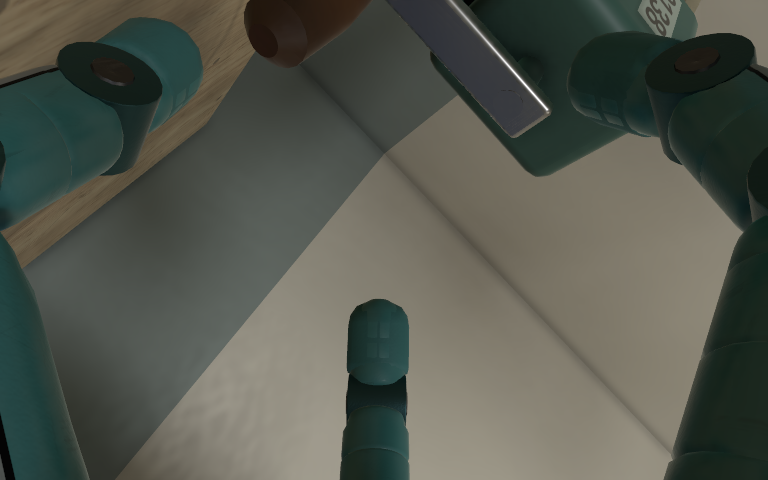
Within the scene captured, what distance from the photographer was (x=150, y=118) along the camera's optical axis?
0.329ft

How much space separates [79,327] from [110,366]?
0.049 metres

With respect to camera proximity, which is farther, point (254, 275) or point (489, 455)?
point (489, 455)

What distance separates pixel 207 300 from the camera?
2.107 ft

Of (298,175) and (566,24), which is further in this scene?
(298,175)

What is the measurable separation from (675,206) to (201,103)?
0.586 metres

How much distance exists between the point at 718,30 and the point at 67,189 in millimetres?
653

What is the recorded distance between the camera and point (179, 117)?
1.842 feet

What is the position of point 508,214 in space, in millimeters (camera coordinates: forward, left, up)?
(853, -189, 39)

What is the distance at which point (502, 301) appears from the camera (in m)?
0.929

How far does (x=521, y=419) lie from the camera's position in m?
0.861

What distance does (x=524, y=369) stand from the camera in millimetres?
903

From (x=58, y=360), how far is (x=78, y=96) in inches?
21.25

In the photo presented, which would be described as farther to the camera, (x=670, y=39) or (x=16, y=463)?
(x=670, y=39)

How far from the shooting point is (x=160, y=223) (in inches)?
25.26

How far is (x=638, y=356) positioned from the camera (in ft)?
3.030

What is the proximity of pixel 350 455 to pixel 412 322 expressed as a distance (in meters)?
0.661

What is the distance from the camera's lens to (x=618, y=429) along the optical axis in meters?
0.988

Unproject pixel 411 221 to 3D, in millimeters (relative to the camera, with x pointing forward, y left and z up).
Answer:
(872, -43, 29)

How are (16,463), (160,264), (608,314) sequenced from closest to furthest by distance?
(16,463) → (160,264) → (608,314)

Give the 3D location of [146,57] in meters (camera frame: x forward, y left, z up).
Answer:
(0.104, 0.044, 0.034)

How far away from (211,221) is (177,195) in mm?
49

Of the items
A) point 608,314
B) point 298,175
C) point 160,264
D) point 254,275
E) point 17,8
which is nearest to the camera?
point 17,8
